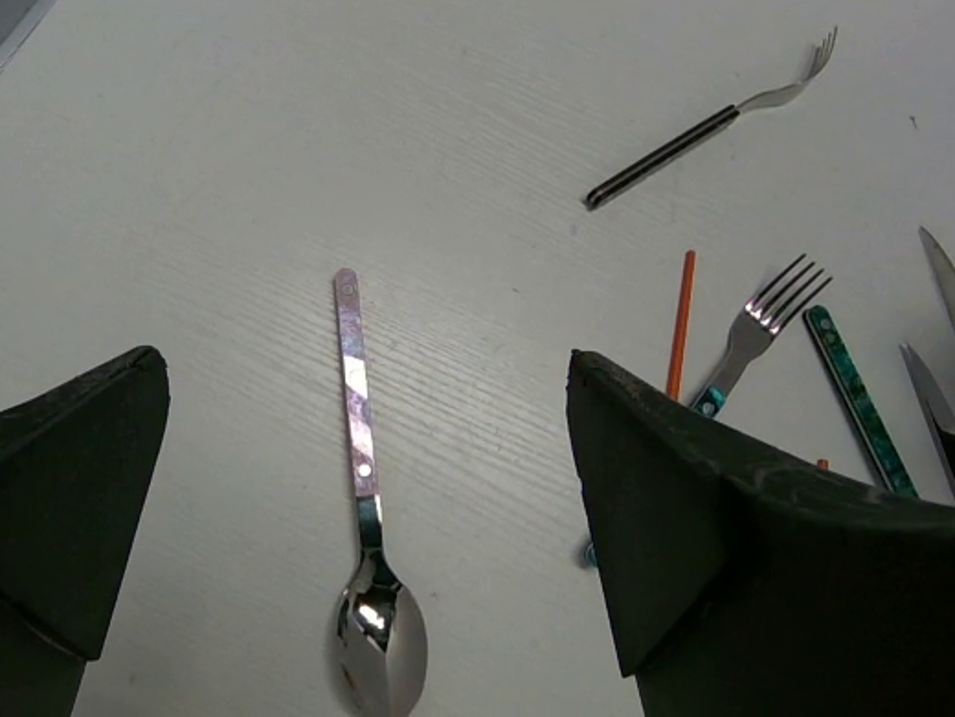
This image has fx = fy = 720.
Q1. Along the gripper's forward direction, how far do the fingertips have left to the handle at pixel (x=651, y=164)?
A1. 9.4 in

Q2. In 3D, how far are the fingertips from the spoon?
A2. 8.2 in

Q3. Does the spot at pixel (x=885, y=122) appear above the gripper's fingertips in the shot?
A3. yes

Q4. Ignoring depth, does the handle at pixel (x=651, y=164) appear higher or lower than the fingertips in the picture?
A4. higher

